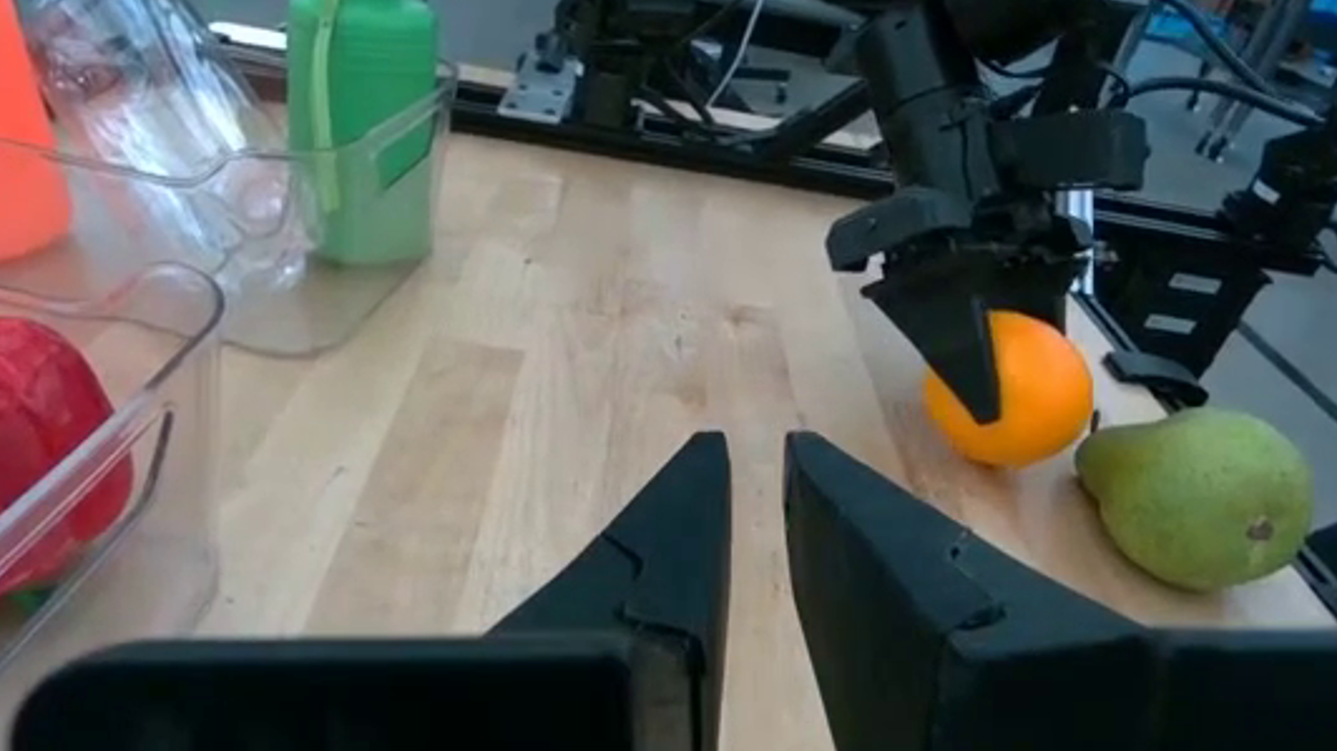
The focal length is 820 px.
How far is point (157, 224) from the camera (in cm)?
37.1
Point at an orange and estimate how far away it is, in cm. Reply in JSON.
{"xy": [1049, 388], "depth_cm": 36.7}
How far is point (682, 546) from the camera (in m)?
0.072
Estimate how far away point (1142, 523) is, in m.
0.337
